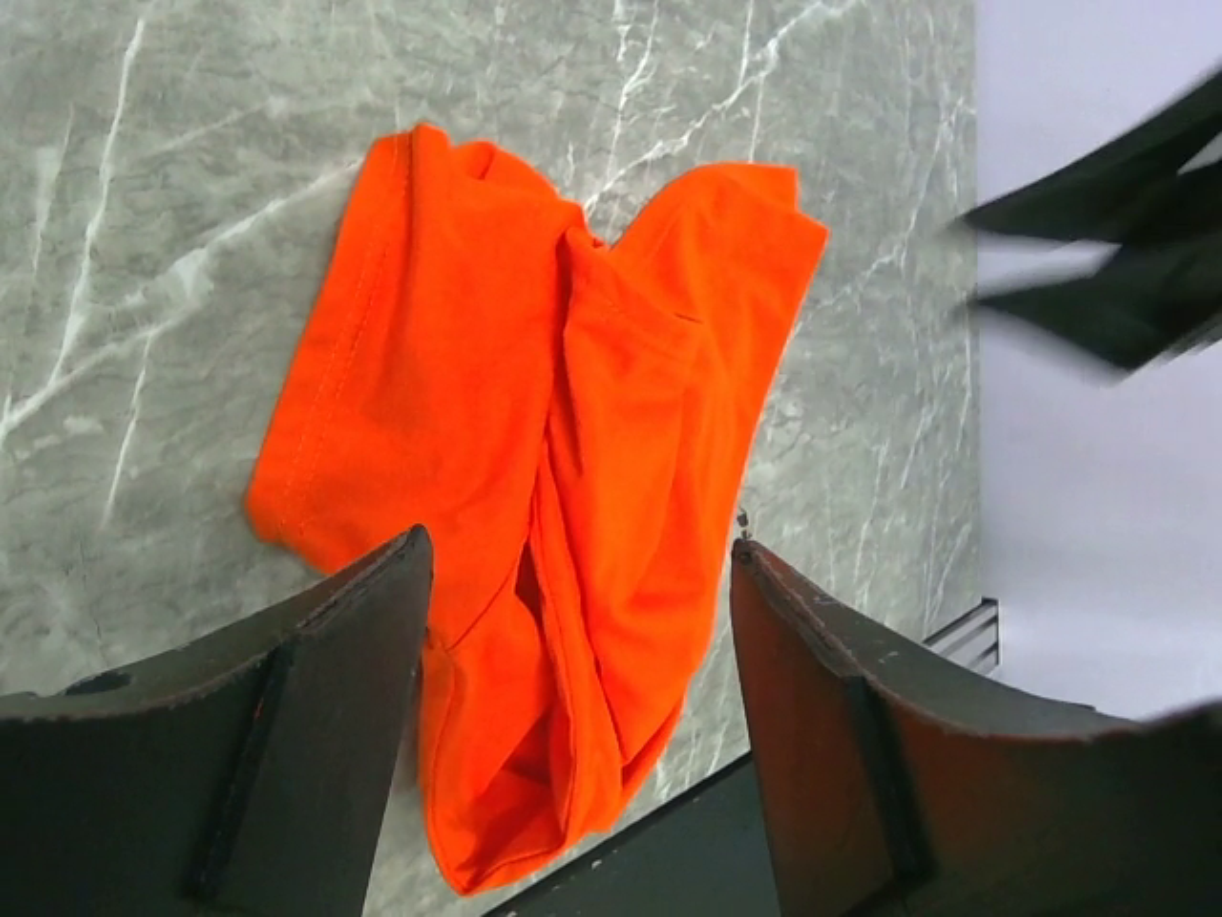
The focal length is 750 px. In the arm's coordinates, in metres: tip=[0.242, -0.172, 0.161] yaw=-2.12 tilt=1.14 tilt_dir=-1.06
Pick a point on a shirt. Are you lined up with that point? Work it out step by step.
Shirt: at (573, 459)
Where the gripper would land, going straight down: (285, 525)
Gap right in the picture: about 0.088 m
Gap up in the picture: about 0.025 m
Picture right, in the arm's axes = (cos(yaw), sin(yaw)) = (cos(-2.12), sin(-2.12)) = (-0.522, -0.853)
Picture up, in the arm's axes = (-sin(yaw), cos(yaw)) = (0.853, -0.522)
Move = gap right * picture right + gap up * picture up = 0.088 * (-0.522, -0.853) + 0.025 * (0.853, -0.522) = (-0.025, -0.088) m
Goal = tip + move = (0.242, -0.172) + (-0.025, -0.088) = (0.217, -0.260) m
Length of the move = sqrt((-0.025)^2 + (-0.088)^2) = 0.091 m
Lined up (within 0.02 m)? 0.091 >= 0.02, so no
